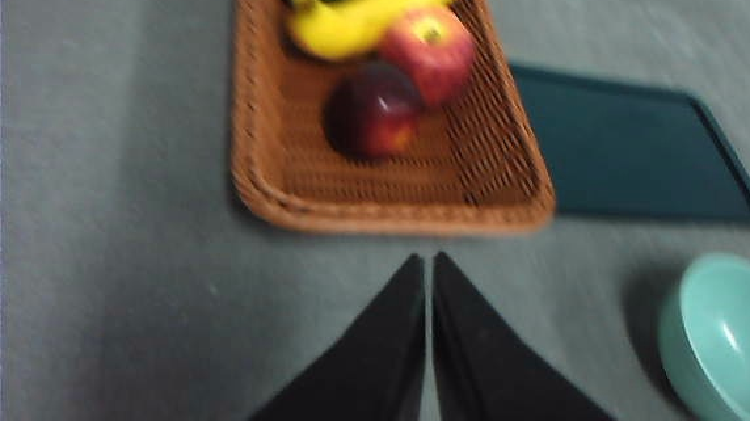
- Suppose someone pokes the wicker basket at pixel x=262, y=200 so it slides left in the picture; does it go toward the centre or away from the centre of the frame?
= away from the centre
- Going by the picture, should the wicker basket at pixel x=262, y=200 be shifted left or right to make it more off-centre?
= left
